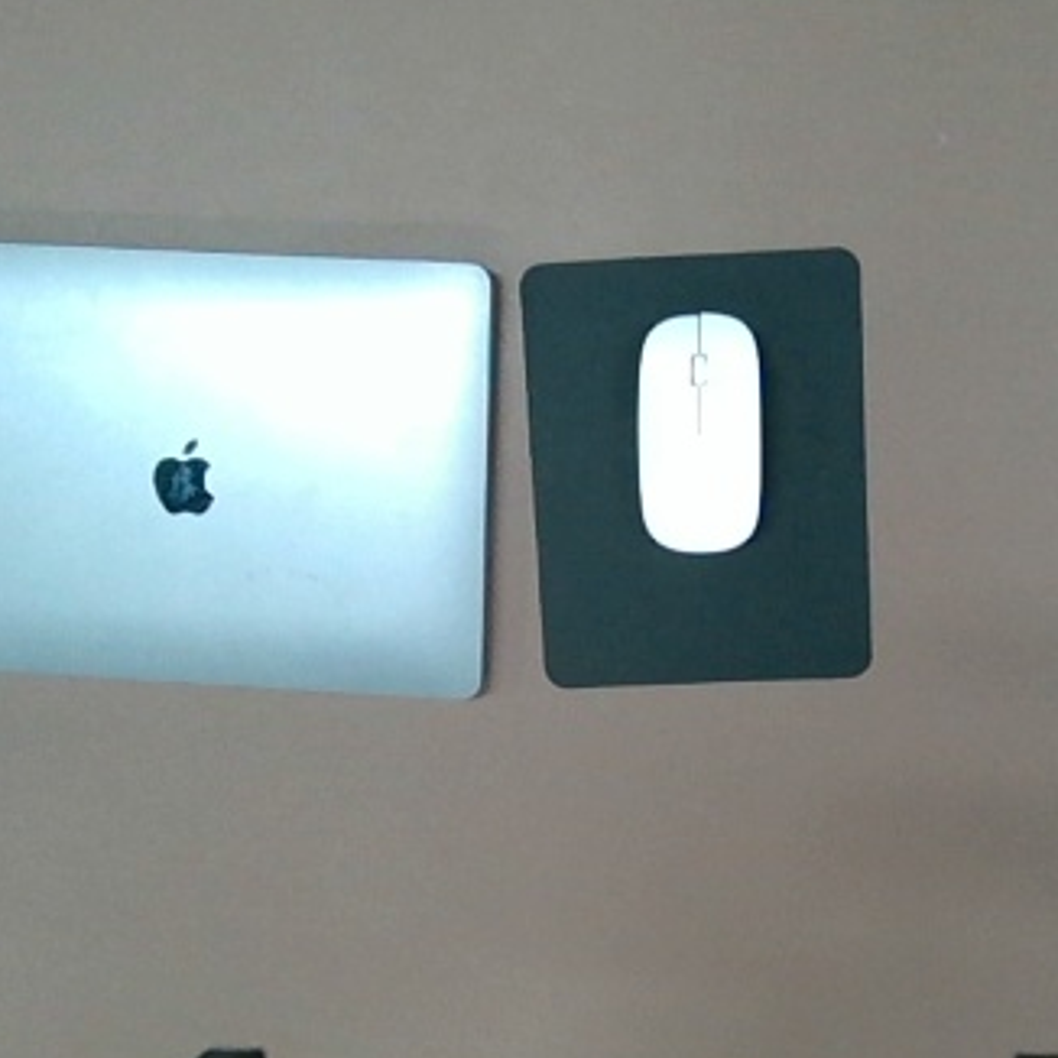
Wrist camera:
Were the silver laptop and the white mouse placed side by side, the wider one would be the silver laptop.
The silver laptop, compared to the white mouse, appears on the left side in the image.
